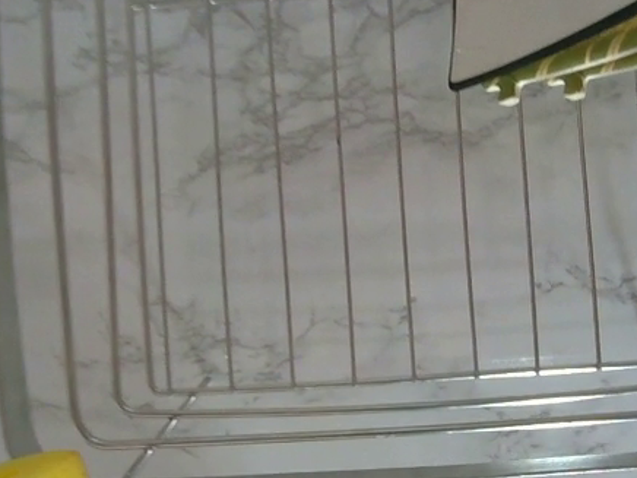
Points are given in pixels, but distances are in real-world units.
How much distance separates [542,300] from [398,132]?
0.12 m

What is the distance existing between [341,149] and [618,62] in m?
0.14

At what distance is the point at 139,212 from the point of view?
320 millimetres

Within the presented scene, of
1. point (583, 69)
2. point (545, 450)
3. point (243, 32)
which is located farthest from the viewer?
point (243, 32)

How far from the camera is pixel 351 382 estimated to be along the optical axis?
0.30m

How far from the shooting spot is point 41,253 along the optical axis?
0.33m

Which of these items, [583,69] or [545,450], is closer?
[583,69]

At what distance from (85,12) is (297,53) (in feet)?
0.39

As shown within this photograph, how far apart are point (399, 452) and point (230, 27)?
0.807 ft

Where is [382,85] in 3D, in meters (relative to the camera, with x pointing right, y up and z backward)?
(0.035, 0.082, -0.310)

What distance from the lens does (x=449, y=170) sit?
0.997ft

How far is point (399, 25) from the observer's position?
0.31 meters

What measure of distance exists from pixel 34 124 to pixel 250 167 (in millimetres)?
122

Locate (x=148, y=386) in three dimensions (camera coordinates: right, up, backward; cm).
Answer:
(-9.1, -7.9, -31.5)

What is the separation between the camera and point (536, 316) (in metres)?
0.29

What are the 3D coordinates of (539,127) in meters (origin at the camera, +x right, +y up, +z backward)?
(0.118, 0.059, -0.300)

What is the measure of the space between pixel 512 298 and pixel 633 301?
6.5 cm

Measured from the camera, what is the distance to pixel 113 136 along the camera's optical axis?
12.80 inches

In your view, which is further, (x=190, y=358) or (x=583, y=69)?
(x=190, y=358)

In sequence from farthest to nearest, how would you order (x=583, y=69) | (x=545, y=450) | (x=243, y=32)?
1. (x=243, y=32)
2. (x=545, y=450)
3. (x=583, y=69)

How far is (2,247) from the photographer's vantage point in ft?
1.07

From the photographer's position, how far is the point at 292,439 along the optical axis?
304 mm

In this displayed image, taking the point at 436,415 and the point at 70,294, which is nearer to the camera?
the point at 436,415
